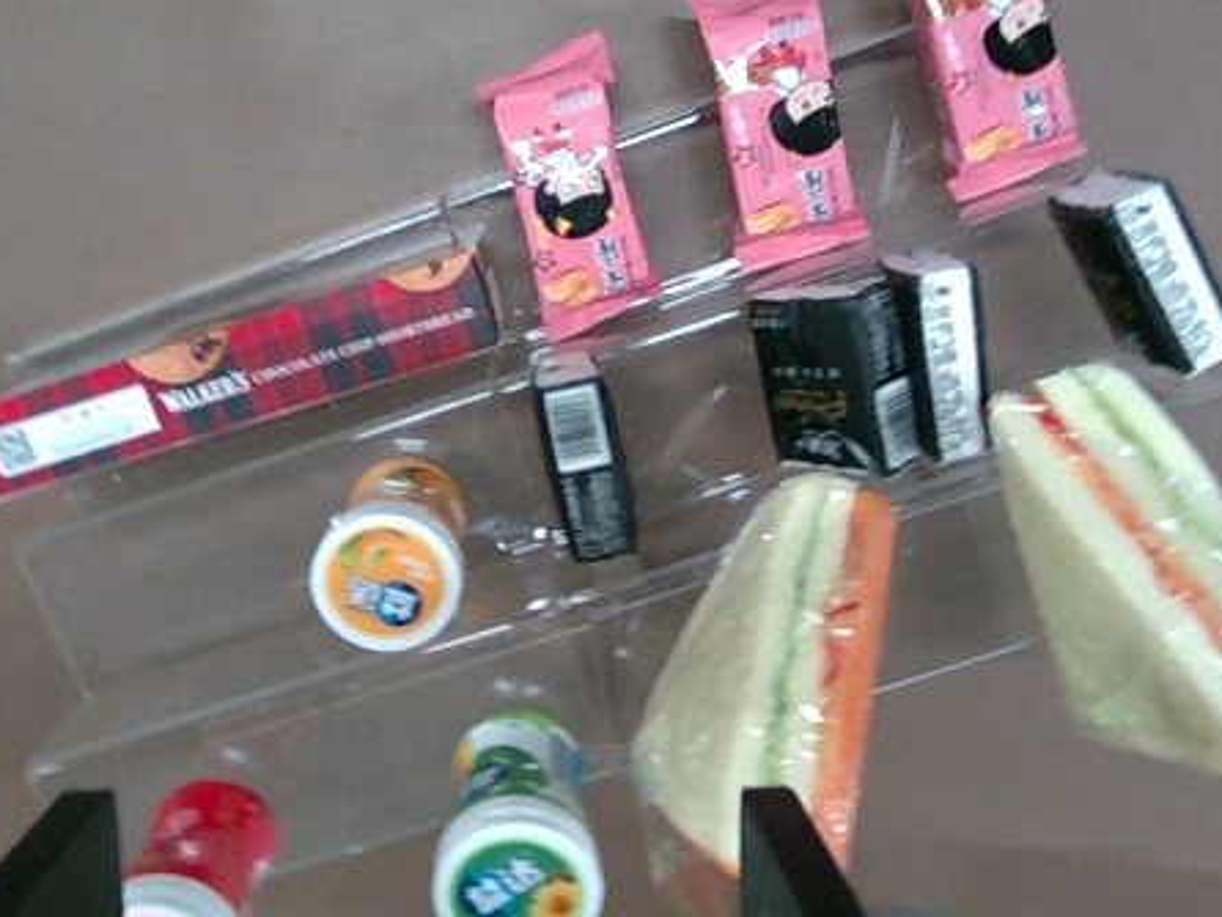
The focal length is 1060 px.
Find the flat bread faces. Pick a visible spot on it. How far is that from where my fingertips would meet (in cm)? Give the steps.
Where the fingertips would meet: pixel (440, 799), depth ≈ 15.5 cm
Flat bread faces: pixel (786, 657), depth ≈ 35.3 cm
Ahead = object depth - fingertip depth = 35.3 - 15.5 = 19.8 cm
Right of the fingertips ≈ 10.3 cm
Down from the fingertips ≈ 2.1 cm
Straight-line distance = √(ahead² + right² + down²) = √(19.8² + 10.3² + 2.1²) = 22.4 cm
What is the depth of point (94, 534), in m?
0.555
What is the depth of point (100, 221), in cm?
53.1
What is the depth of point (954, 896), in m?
0.608
